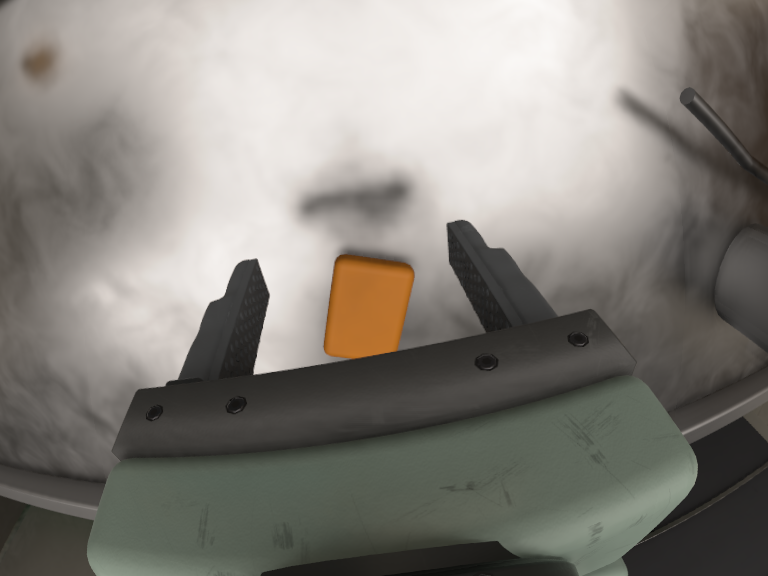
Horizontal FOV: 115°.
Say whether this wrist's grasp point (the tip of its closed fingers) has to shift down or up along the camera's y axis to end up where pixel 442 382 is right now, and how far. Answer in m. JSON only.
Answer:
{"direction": "down", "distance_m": 0.030}

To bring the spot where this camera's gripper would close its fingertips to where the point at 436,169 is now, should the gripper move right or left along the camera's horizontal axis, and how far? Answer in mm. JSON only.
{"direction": "right", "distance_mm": 44}

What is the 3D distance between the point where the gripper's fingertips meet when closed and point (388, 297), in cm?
7.4

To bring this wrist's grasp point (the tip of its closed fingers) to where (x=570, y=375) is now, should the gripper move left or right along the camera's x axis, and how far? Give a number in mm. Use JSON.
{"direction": "right", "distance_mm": 47}

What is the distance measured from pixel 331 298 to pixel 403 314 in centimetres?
4.6

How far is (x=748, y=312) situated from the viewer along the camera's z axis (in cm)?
23.3

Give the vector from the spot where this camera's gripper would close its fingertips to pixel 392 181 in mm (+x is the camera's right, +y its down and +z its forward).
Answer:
(18, -51, 59)

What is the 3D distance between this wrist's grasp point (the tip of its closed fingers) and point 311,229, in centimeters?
7.8

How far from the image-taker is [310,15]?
0.18 metres

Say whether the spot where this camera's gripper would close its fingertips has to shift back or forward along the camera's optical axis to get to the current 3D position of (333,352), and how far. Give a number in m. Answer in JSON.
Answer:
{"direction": "forward", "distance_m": 0.084}

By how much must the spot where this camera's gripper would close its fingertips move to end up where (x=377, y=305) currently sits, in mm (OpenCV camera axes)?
(9, 23, 72)

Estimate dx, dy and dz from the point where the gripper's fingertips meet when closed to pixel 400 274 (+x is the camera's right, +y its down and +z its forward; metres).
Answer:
(0.022, 0.004, 0.066)

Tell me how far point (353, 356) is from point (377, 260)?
0.217ft

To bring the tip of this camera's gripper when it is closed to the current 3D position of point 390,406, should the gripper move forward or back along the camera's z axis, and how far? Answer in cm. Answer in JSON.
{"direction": "back", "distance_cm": 9.7}

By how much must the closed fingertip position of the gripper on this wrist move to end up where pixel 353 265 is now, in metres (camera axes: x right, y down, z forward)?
(-0.005, -0.001, 0.062)

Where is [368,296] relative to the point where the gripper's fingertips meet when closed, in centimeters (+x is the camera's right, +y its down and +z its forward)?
(0.3, 1.7, 6.9)

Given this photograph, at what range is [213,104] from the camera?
193 mm

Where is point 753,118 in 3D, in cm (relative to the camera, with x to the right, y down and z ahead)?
(34.3, -15.7, 21.1)

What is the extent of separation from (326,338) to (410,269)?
70mm

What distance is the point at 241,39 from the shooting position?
0.18 m
